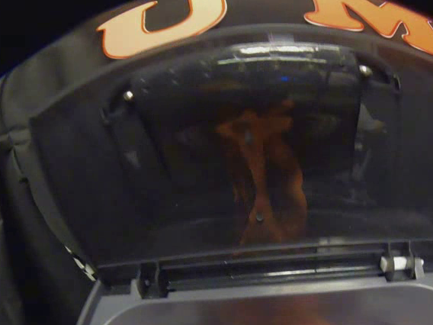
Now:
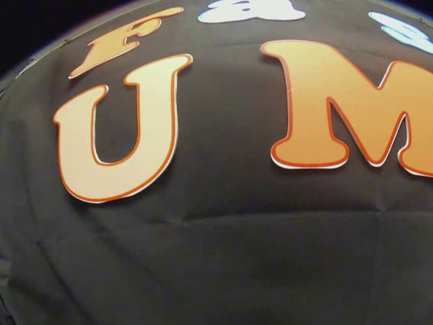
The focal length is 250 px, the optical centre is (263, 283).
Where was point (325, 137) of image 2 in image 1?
[344, 16]
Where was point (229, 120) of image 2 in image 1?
out of view
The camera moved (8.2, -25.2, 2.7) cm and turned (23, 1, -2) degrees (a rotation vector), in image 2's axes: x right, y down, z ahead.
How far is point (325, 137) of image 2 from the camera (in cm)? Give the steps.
Same point in image 1: (344, 16)
Lens distortion: too large to triangulate
Depth ≈ 33.9 cm
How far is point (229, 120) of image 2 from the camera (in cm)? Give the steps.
Same point in image 1: out of view, so can't triangulate
Depth ≈ 32.7 cm
